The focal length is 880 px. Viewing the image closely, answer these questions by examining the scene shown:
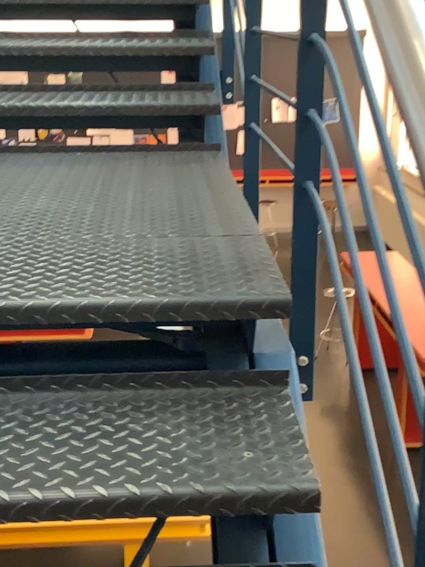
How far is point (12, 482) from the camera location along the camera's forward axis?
3.92 feet

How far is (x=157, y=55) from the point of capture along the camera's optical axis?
3.26m

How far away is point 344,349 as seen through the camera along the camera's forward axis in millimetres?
1385

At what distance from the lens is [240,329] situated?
1604 mm

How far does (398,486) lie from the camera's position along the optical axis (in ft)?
3.64

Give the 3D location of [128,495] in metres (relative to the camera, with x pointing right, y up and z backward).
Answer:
(-0.11, -0.28, -1.18)

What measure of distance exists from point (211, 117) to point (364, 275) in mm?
1897

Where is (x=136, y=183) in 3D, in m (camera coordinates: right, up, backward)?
(-0.20, 0.26, -2.33)

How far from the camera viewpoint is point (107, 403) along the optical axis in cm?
143

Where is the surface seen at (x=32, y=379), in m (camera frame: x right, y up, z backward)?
(-0.30, -0.16, -1.49)

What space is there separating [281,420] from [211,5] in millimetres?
2327

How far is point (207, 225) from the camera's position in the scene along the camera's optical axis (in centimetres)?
190

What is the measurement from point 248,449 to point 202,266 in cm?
42

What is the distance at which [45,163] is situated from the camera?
262 cm

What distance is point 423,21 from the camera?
551 millimetres
